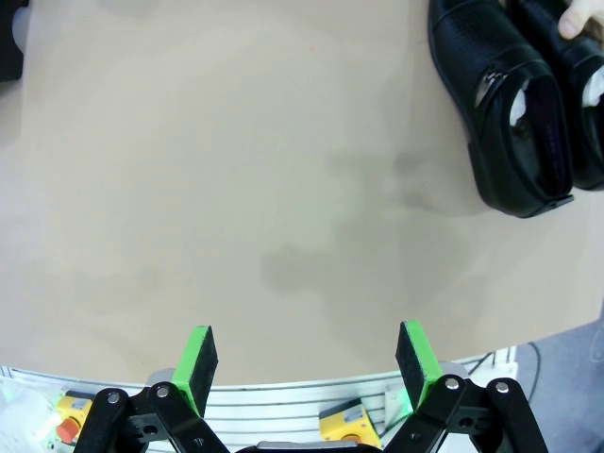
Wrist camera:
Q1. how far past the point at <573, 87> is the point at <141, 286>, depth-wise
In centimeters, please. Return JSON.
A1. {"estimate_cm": 10.1}

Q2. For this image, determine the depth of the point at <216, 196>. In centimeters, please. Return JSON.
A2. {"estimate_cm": 31.6}

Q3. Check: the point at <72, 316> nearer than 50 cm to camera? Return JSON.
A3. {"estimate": true}

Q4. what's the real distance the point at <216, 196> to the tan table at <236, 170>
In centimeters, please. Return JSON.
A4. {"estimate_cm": 3.1}

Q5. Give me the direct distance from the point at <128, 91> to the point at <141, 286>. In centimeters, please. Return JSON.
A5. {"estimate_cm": 20.4}

